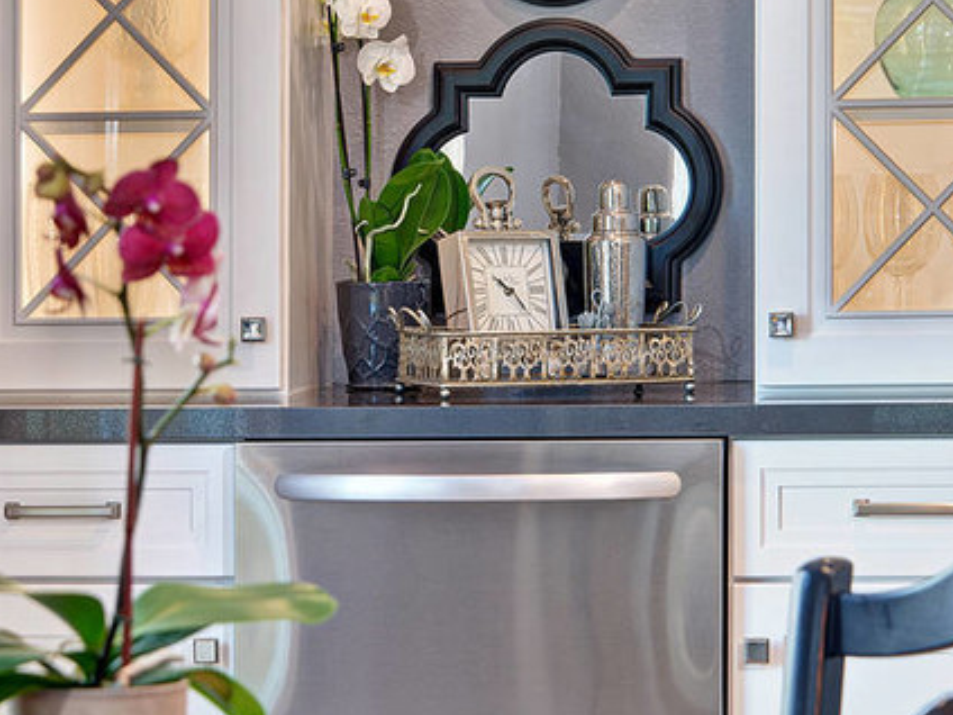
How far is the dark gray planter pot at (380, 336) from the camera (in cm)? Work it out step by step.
Opposite edges: (379, 281), (379, 389)
True size ≈ 16.4 cm
Size in the image = 389 - 281 = 108 px
Focal length ≈ 2360 px
Distance = focal length * true size / size in the image = 2360 * 16.4 / 108 = 358.4 cm
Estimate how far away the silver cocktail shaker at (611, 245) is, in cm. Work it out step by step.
Opposite edges: (620, 180), (613, 327)
True size ≈ 22.4 cm
Size in the image = sqrt((620 - 613)^2 + (327 - 180)^2) = 147 px
Distance = focal length * true size / size in the image = 2360 * 22.4 / 147 = 359.6 cm
